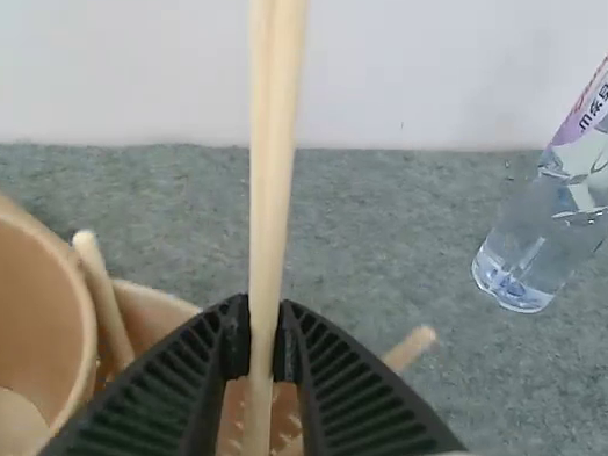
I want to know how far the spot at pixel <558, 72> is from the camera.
About 21.5 in.
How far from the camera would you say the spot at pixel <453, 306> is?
15.7 in from the camera.
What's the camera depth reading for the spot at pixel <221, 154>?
18.8 in from the camera.
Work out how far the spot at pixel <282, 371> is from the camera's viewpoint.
It's about 4.9 in away.
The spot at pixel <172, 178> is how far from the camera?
Its depth is about 17.5 in.
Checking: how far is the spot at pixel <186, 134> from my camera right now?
19.0 in from the camera.
